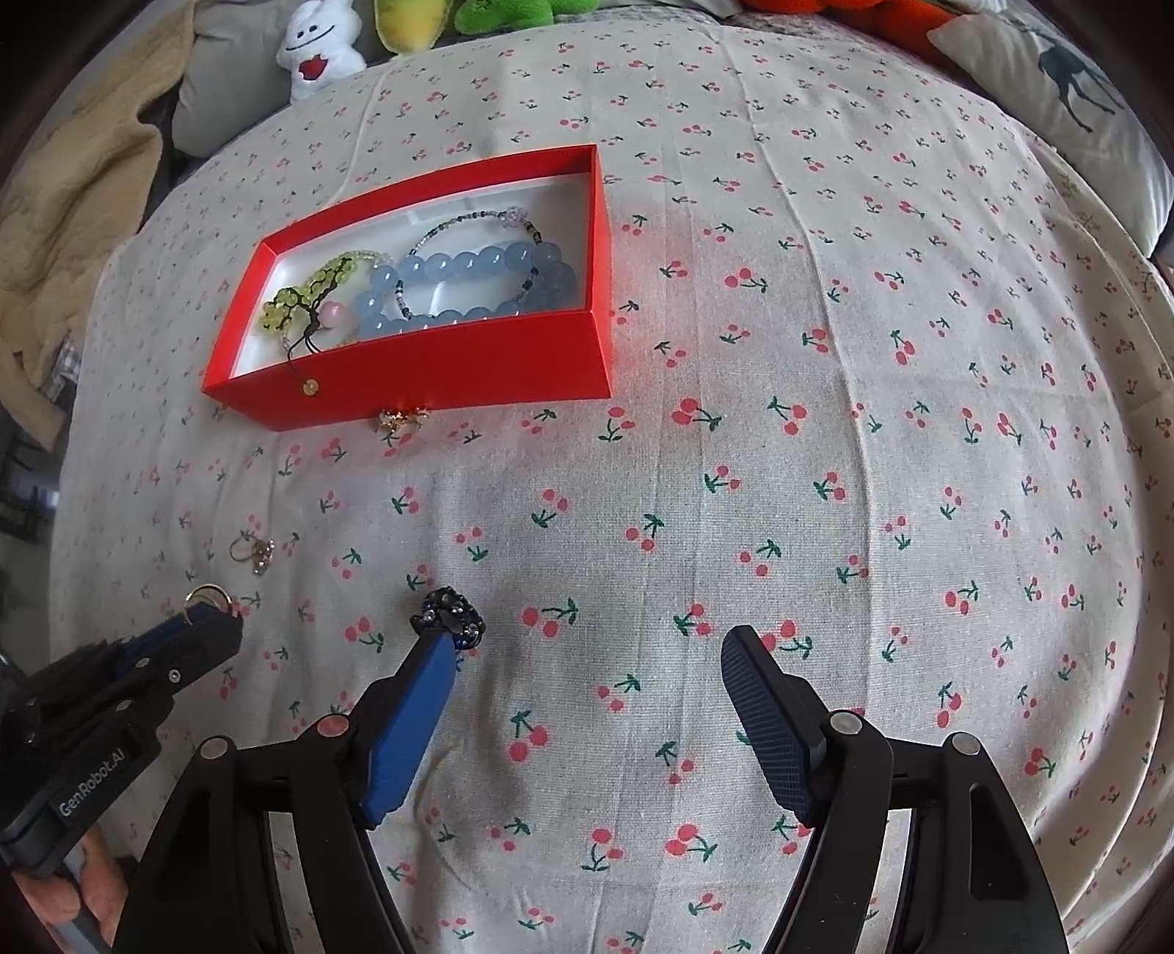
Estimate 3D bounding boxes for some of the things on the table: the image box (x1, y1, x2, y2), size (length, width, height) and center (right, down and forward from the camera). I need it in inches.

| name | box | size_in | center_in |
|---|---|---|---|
| red box | [203, 145, 611, 431] | [7.3, 4.0, 2.0] | [-3.2, -3.1, 6.8] |

